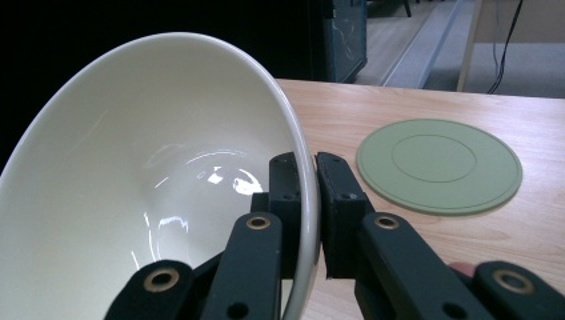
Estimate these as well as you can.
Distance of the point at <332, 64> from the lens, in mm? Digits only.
1491
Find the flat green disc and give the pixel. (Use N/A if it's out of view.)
<439, 164>
